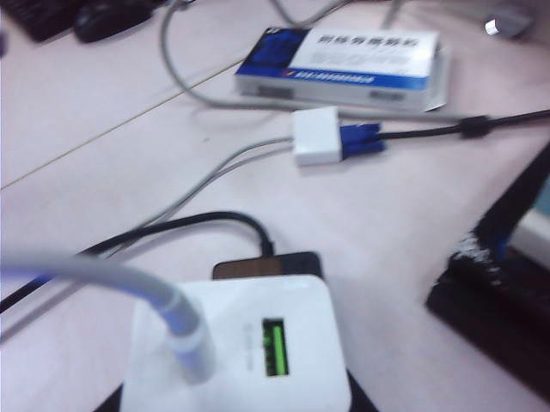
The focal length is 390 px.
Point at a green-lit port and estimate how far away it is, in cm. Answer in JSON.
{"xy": [273, 346], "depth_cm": 8.1}
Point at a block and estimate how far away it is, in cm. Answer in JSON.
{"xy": [245, 344], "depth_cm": 8.1}
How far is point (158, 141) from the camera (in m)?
0.388
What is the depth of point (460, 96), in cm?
36.1
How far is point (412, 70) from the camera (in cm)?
35.9
